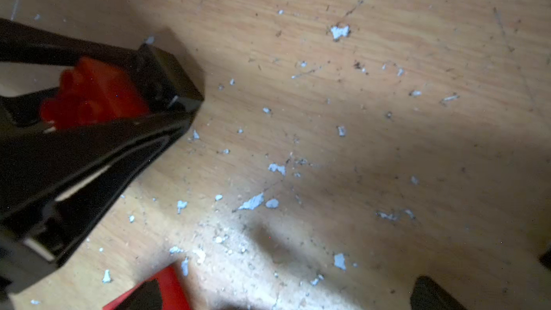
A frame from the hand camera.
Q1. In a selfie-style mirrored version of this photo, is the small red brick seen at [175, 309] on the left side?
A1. no

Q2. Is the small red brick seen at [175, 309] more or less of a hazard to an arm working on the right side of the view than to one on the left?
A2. less

